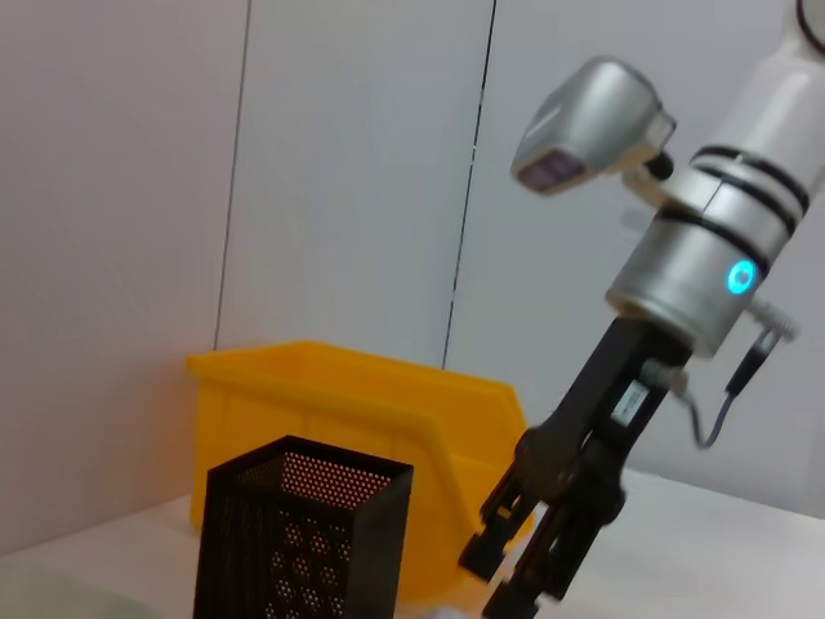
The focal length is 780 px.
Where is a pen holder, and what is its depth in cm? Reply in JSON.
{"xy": [298, 542], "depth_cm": 32.7}
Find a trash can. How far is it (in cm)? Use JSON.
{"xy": [347, 400], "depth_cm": 46.4}
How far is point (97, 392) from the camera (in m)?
0.50
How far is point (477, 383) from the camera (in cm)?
56.6
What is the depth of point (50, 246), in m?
0.46
